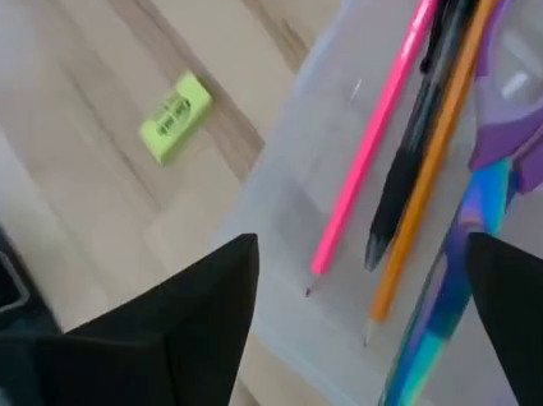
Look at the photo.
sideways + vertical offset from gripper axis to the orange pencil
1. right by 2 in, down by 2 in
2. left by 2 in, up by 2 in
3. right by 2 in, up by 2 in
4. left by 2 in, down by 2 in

3. right by 2 in, up by 2 in

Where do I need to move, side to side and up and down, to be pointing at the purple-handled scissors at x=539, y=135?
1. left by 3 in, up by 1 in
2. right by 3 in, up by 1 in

2. right by 3 in, up by 1 in

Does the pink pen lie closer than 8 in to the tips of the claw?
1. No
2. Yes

2. Yes

